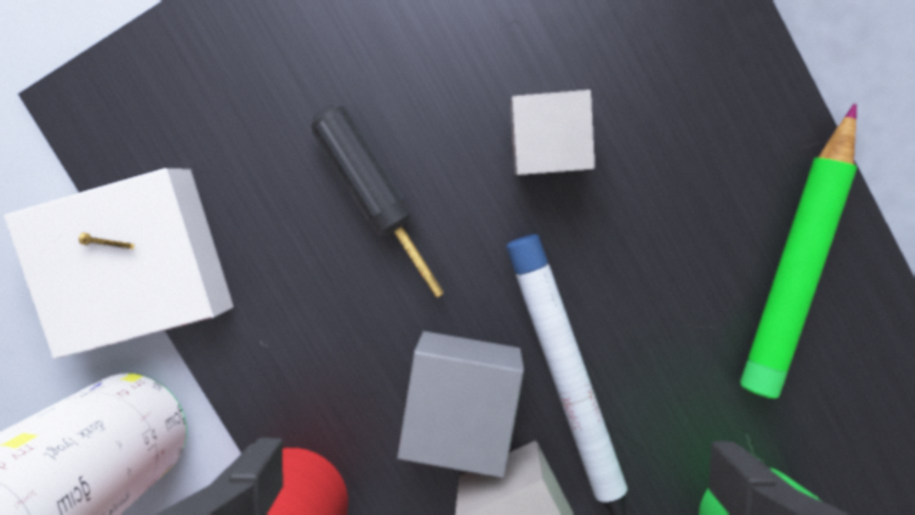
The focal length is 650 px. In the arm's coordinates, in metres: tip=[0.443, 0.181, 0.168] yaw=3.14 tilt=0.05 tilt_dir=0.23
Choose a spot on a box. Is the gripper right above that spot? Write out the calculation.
Box: at (115, 278)
Going straight down, the gripper lands at: (493, 327)
Error right in the image ≈ -0.162 m
Error up in the image ≈ 0.024 m
Image right, in the arm's axes = (cos(yaw), sin(yaw)) = (cos(3.14), sin(3.14)) = (-1.000, 0.002)
Image up, in the arm's axes = (-sin(yaw), cos(yaw)) = (-0.002, -1.000)
Move = error right · image right + error up · image up = -0.162 · (-1.000, 0.002) + 0.024 · (-0.002, -1.000) = (0.162, -0.024) m
Target = tip + move = (0.443, 0.181) + (0.162, -0.024) = (0.605, 0.157) m
Length of the move = √(0.162² + (-0.024)²) = 0.164 m
Lined up (within 0.02 m)? 0.164 ≥ 0.02, so no
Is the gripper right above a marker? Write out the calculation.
Marker: at (568, 372)
Going straight down, the gripper lands at: (493, 327)
Error right in the image ≈ 0.032 m
Error up in the image ≈ -0.016 m
Image right, in the arm's axes = (cos(yaw), sin(yaw)) = (cos(3.14), sin(3.14)) = (-1.000, 0.002)
Image up, in the arm's axes = (-sin(yaw), cos(yaw)) = (-0.002, -1.000)
Move = error right · image right + error up · image up = 0.032 · (-1.000, 0.002) + (-0.016) · (-0.002, -1.000) = (-0.032, 0.016) m
Target = tip + move = (0.443, 0.181) + (-0.032, 0.016) = (0.411, 0.197) m
Length of the move = √((-0.032)² + 0.016²) = 0.036 m
Lined up (within 0.02 m)? 0.036 ≥ 0.02, so no
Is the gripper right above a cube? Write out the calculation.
Cube: at (552, 132)
Going straight down, the gripper lands at: (493, 327)
Error right in the image ≈ 0.021 m
Error up in the image ≈ 0.086 m
Image right, in the arm's axes = (cos(yaw), sin(yaw)) = (cos(3.14), sin(3.14)) = (-1.000, 0.002)
Image up, in the arm's axes = (-sin(yaw), cos(yaw)) = (-0.002, -1.000)
Move = error right · image right + error up · image up = 0.021 · (-1.000, 0.002) + 0.086 · (-0.002, -1.000) = (-0.021, -0.086) m
Target = tip + move = (0.443, 0.181) + (-0.021, -0.086) = (0.422, 0.095) m
Length of the move = √((-0.021)² + (-0.086)²) = 0.089 m
Lined up (within 0.02 m)? 0.089 ≥ 0.02, so no
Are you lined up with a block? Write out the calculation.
Block: at (461, 404)
Going straight down, the gripper lands at: (493, 327)
Error right in the image ≈ -0.014 m
Error up in the image ≈ -0.024 m
Image right, in the arm's axes = (cos(yaw), sin(yaw)) = (cos(3.14), sin(3.14)) = (-1.000, 0.002)
Image up, in the arm's axes = (-sin(yaw), cos(yaw)) = (-0.002, -1.000)
Move = error right · image right + error up · image up = -0.014 · (-1.000, 0.002) + (-0.024) · (-0.002, -1.000) = (0.014, 0.024) m
Target = tip + move = (0.443, 0.181) + (0.014, 0.024) = (0.457, 0.205) m
Length of the move = √(0.014² + 0.024²) = 0.028 m
Lined up (within 0.02 m)? 0.028 ≥ 0.02, so no
